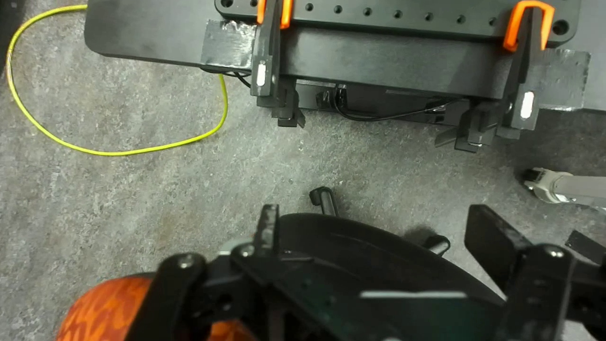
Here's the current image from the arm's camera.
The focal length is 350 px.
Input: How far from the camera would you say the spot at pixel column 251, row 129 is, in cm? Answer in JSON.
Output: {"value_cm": 108.1}
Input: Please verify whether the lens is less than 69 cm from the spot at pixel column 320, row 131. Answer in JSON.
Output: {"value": false}
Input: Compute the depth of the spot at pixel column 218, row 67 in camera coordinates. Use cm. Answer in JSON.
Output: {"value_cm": 32.9}
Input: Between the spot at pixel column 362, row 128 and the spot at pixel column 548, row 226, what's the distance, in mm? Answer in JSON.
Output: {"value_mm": 568}
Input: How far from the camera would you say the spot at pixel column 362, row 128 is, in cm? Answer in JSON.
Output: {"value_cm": 102.4}
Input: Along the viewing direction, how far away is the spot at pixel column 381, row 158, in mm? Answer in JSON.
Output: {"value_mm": 1014}
